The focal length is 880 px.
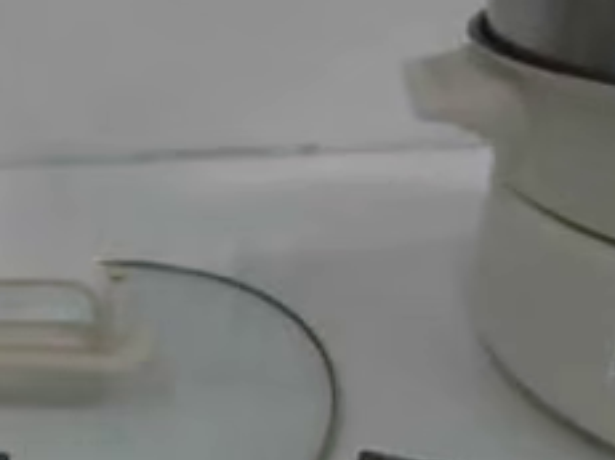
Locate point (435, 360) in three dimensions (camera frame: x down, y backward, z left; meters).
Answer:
(0.063, -0.437, -0.059)

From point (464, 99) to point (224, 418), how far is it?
0.17 m

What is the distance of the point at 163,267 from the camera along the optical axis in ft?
1.72

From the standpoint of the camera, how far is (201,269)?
53.2 centimetres

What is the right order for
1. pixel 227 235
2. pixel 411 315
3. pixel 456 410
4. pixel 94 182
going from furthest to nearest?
pixel 94 182
pixel 227 235
pixel 411 315
pixel 456 410

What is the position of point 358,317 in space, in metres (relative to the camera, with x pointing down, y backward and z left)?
(0.047, -0.477, -0.024)

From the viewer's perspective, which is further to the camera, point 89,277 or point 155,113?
point 155,113

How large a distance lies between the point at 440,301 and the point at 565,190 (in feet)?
0.50

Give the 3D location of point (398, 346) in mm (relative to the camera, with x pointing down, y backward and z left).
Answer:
(59, -450, -42)

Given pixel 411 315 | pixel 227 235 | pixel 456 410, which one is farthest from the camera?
pixel 227 235

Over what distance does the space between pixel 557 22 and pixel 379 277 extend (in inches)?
8.47

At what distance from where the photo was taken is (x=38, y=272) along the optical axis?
0.37m

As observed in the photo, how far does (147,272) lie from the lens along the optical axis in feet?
1.70

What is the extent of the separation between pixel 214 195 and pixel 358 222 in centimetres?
11.5

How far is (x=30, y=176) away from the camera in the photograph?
0.69m

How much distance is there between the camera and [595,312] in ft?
1.14

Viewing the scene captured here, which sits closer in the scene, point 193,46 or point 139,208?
point 139,208

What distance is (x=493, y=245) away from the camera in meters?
0.41

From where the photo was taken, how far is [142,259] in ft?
1.79

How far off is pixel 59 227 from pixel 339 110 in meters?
0.25

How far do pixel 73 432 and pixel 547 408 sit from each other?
0.21 m

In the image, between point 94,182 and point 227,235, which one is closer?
point 227,235

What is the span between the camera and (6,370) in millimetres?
416
